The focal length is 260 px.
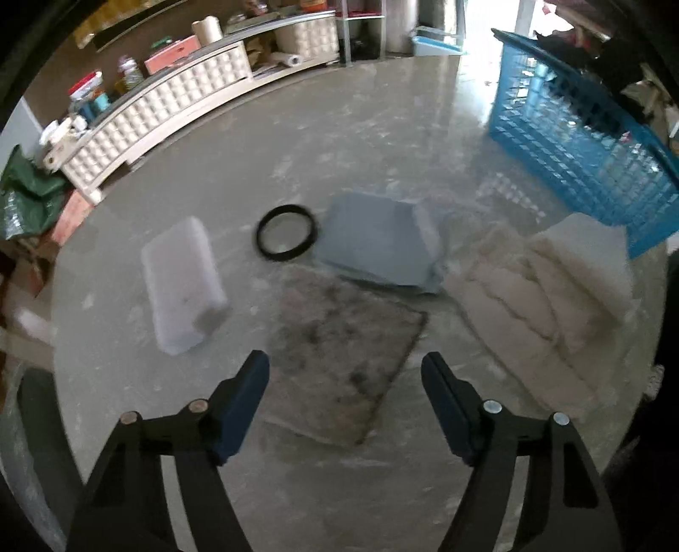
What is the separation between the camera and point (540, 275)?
126 millimetres

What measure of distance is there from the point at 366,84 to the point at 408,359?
337mm

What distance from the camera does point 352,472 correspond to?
11.4cm

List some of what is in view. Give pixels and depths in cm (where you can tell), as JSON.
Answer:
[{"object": "black ring", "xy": [286, 237]}, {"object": "folded blue-grey cloth", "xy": [382, 242], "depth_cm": 16.4}, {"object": "grey mottled cloth", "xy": [339, 339], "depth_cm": 14.0}, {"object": "white foam block", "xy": [182, 284], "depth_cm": 14.6}, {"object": "cream fluffy cloth", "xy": [539, 297], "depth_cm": 12.7}, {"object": "blue basket", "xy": [573, 148]}]

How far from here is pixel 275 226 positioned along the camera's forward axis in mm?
178

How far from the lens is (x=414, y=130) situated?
0.222m

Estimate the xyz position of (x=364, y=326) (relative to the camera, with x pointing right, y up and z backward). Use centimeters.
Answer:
(1.2, -2.4, -14.2)

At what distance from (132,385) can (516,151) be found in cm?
40.3

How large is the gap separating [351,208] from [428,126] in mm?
146

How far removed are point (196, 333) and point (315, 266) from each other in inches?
3.43

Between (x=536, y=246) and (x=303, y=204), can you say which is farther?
(x=303, y=204)

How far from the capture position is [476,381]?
0.129 metres

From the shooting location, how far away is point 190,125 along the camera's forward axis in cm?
100.4

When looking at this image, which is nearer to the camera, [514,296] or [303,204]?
[514,296]

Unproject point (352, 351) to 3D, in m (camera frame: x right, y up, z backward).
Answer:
(0.005, -0.037, -0.137)

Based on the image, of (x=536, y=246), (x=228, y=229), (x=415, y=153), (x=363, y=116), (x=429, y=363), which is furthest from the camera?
(x=363, y=116)

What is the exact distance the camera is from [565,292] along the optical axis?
0.363 ft

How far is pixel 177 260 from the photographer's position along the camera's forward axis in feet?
0.503
